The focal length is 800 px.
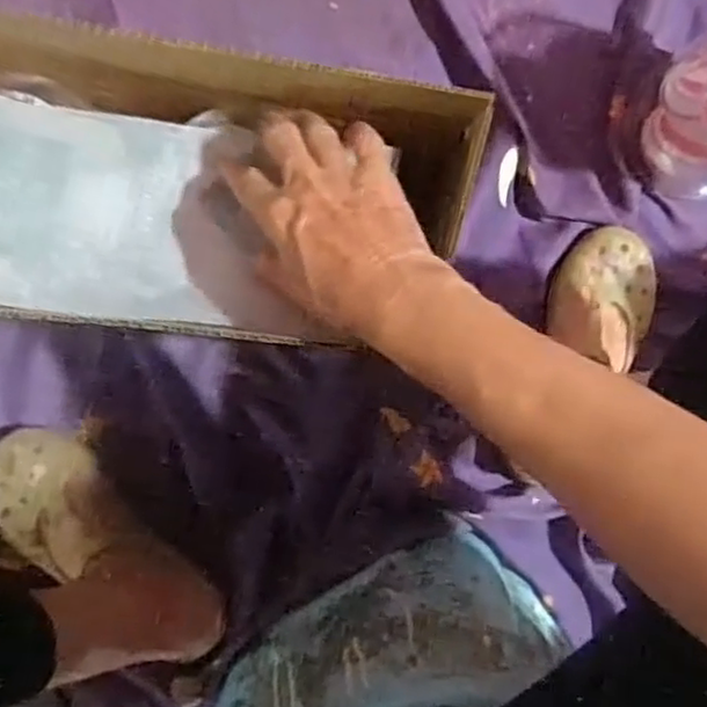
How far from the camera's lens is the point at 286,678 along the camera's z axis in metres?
0.584

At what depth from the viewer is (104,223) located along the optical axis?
46.6 centimetres

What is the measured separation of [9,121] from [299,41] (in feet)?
1.007

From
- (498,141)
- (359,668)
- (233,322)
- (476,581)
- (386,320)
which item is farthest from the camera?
(498,141)

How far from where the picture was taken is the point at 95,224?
466 mm

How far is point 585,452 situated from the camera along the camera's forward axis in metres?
0.319

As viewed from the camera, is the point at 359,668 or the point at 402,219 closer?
the point at 402,219

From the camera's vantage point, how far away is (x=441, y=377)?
34.8 centimetres

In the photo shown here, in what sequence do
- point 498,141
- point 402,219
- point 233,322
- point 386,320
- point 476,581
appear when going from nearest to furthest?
point 386,320
point 402,219
point 233,322
point 476,581
point 498,141

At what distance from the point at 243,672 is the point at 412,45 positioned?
535 millimetres

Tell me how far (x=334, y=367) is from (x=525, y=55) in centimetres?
32.6

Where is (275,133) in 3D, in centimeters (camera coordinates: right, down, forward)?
(-4.0, -11.4, 42.0)

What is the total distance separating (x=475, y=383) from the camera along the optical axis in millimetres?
337

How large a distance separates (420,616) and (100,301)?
0.303 meters

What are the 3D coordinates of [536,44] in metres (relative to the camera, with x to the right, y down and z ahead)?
(0.162, -0.275, 0.693)

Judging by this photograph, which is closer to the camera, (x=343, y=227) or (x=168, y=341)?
(x=343, y=227)

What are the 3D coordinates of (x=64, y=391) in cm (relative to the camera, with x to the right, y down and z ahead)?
(-23.7, 3.1, 69.5)

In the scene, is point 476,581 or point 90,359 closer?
point 476,581

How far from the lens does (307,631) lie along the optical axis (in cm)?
61.6

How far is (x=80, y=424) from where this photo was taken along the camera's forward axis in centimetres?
69.6

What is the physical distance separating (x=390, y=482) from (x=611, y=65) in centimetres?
42.0

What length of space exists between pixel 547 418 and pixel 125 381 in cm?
45.3

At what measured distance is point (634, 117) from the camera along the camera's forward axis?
0.691 metres
